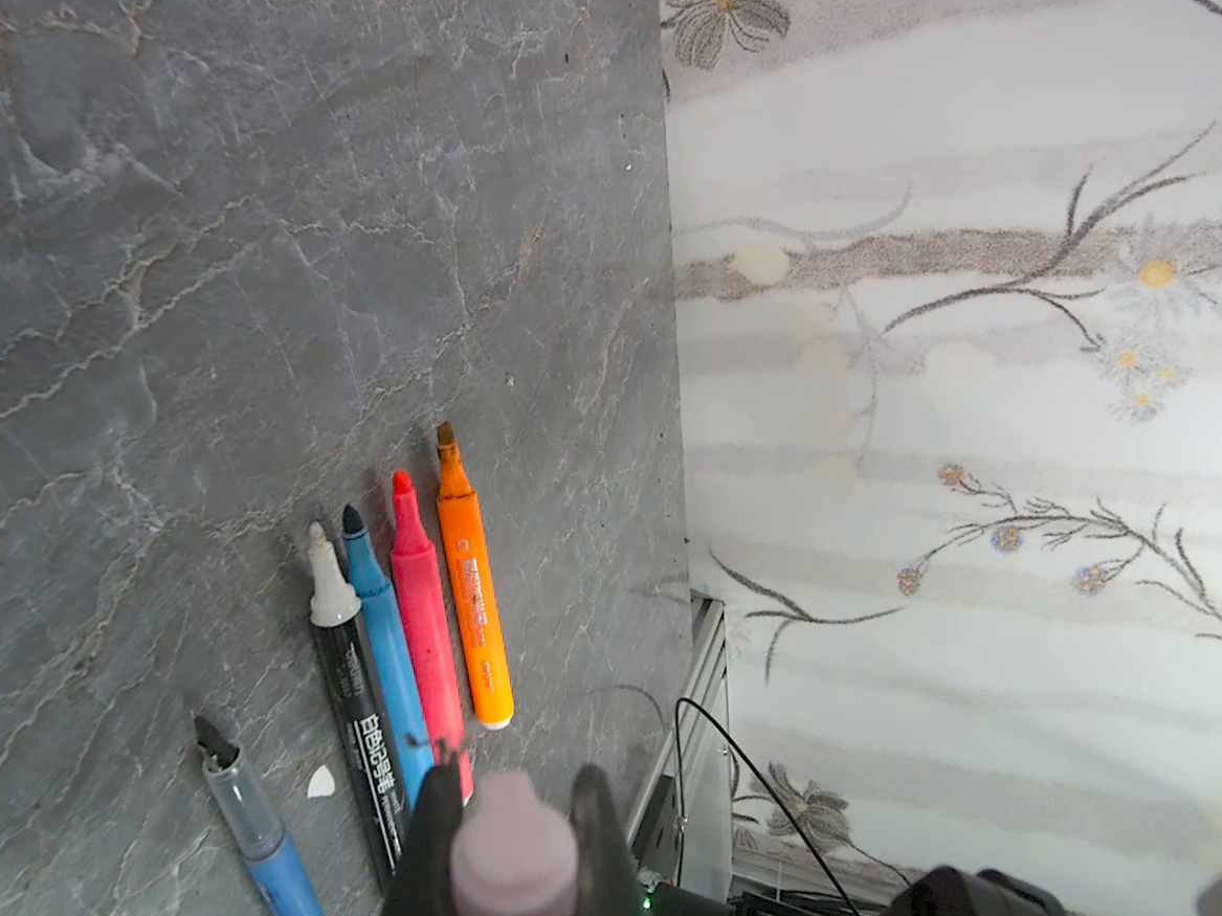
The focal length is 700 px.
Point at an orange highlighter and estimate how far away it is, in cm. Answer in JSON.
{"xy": [463, 531], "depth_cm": 25.7}
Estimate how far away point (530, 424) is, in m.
0.329
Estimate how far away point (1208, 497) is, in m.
0.509
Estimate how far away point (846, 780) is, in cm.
69.7
